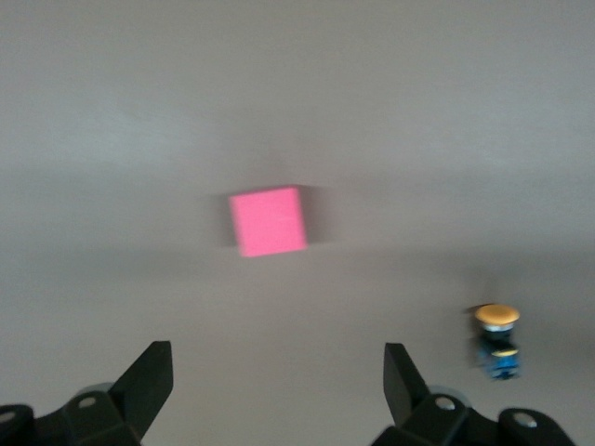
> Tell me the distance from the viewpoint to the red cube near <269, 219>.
335 mm
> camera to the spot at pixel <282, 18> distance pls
357 mm
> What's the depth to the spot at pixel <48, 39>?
359 mm
